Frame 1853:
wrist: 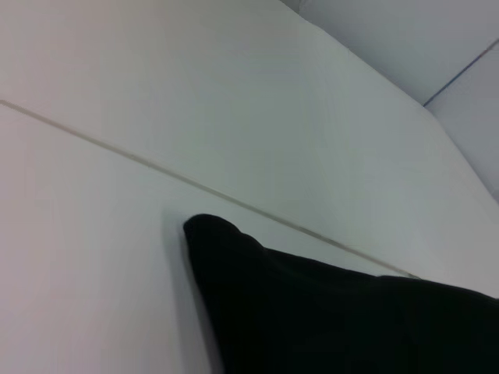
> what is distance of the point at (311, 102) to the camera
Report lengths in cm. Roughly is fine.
approx. 56 centimeters
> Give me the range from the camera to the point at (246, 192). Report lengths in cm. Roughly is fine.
approx. 33 centimeters
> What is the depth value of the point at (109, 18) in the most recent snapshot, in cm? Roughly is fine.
approx. 37 centimeters
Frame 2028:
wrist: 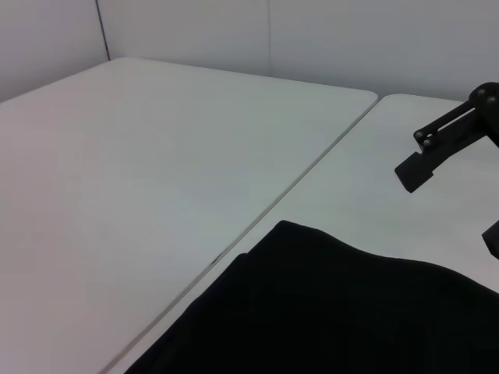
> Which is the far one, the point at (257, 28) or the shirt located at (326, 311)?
the point at (257, 28)
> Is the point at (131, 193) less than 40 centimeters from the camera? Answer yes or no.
no
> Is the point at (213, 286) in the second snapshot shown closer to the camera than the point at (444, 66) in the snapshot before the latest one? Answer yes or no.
yes
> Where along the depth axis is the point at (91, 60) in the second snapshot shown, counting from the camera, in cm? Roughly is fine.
approx. 99 centimeters
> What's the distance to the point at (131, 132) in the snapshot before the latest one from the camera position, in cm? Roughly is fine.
approx. 29 centimeters
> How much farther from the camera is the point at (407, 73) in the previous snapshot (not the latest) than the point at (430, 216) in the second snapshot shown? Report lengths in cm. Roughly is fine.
52 centimeters
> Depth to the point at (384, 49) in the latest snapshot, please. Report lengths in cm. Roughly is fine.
approx. 76 centimeters
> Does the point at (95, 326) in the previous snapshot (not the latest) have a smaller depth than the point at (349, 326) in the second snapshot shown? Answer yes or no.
yes
